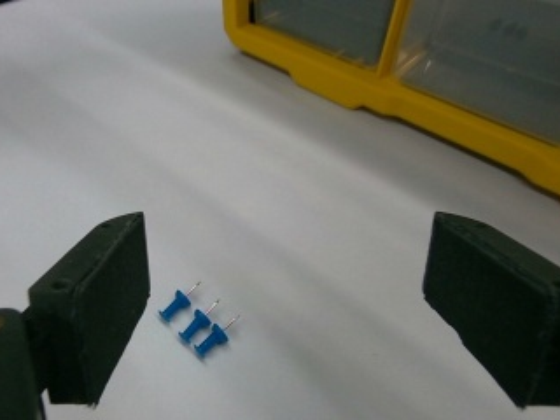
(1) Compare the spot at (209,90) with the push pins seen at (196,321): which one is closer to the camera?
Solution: The push pins seen at (196,321).
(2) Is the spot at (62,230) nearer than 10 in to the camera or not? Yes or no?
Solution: Yes.
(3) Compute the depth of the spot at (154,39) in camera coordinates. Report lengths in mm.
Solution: Approx. 331 mm.
